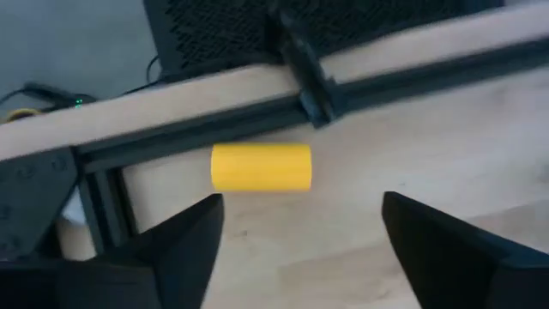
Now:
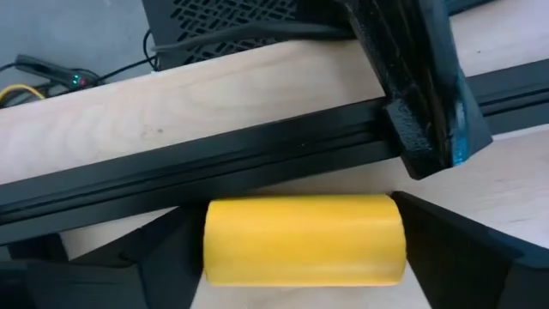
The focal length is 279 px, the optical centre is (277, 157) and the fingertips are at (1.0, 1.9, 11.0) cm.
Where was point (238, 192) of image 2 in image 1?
[226, 140]
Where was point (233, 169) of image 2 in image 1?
[224, 129]
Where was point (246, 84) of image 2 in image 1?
[231, 88]
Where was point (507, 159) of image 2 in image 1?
[370, 125]
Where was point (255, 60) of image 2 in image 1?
[235, 76]
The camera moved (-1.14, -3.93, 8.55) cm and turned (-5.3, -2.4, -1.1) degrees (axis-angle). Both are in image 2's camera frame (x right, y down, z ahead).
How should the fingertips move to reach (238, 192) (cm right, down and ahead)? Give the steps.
Match in image 1: (226, 140)
Lens distortion: small
Without the rotation = (226, 140) rotated by (5.3, 2.4, 1.1) degrees = (238, 113)
Shift in y = 113 - 192 = -79 px
Pixels from centre = 113 - 157 = -44 px
Depth = (focal length * move down - pixels from centre * move ahead) / shift = (279 * (-3.93) - (-44) * 8.55) / (-79) = (-1096.47 - (-376.2)) / (-79) = -720.27 / (-79) = 9.1 cm
Right of the camera = (x - centre x) * depth / focal length = (238 - 277) * 9.1 / 279 = -1.3 cm
Down from the camera = (y - centre y) * depth / focal length = (192 - 157) * 9.1 / 279 = 1.1 cm
Offset = (right, down, depth) - fingertips = (-1.3, 1.1, 9.1) - (1.0, 1.9, 11.0) = (-2.3, -0.8, -1.9) cm
Would the fingertips close on that exact spot? maybe
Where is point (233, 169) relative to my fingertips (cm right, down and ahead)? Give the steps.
Match in image 1: (224, 129)
Lens distortion: small
Without the rotation = (224, 129) rotated by (5.3, 2.4, 1.1) degrees = (236, 102)
Shift in y = 102 - 169 = -67 px
Pixels from centre = 102 - 157 = -55 px
Depth = (focal length * move down - pixels from centre * move ahead) / shift = (279 * (-3.93) - (-55) * 8.55) / (-67) = (-1096.47 - (-470.25)) / (-67) = -626.22 / (-67) = 9.3 cm
Right of the camera = (x - centre x) * depth / focal length = (233 - 277) * 9.3 / 279 = -1.5 cm
Down from the camera = (y - centre y) * depth / focal length = (169 - 157) * 9.3 / 279 = 0.4 cm
Offset = (right, down, depth) - fingertips = (-1.5, 0.4, 9.3) - (1.0, 1.9, 11.0) = (-2.5, -1.5, -1.7) cm
Would the fingertips close on that exact spot? no
